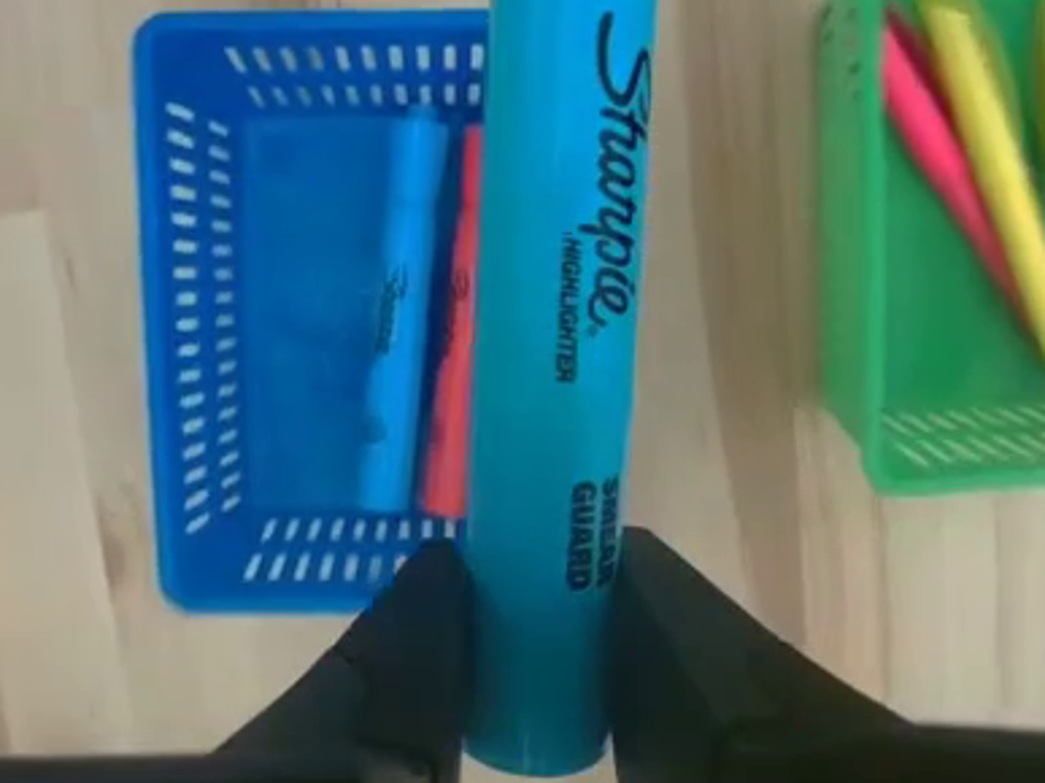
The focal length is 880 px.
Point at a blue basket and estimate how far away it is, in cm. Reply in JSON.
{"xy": [271, 90], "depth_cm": 24.8}
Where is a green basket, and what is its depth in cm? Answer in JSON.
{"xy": [938, 390], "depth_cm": 27.6}
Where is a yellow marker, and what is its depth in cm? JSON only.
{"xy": [968, 52], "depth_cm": 24.9}
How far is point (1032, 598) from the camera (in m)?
0.29
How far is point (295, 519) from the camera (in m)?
0.28
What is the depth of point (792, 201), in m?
0.27
